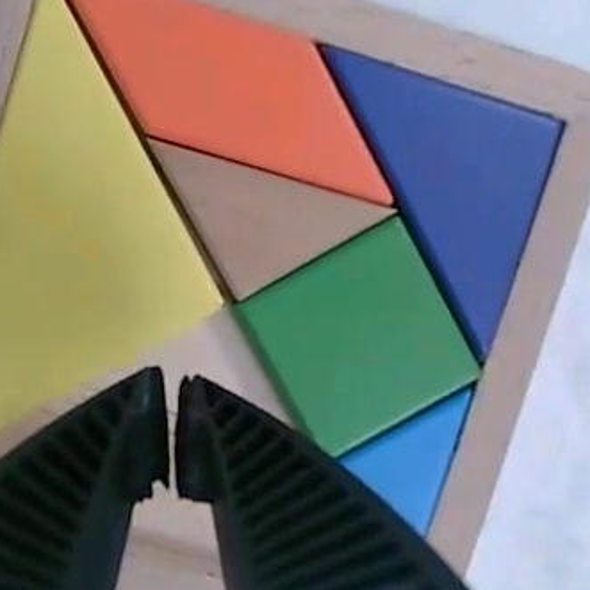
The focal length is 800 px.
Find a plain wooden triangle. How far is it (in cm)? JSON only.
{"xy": [264, 220], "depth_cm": 15.4}
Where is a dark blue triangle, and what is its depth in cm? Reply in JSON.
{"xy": [451, 175], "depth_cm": 15.6}
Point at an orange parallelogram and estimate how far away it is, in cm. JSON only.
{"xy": [220, 75], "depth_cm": 15.2}
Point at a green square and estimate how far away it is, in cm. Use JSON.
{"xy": [362, 325], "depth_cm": 15.6}
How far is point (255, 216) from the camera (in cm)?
15.4
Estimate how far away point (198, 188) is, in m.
0.153
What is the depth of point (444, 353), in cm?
15.7
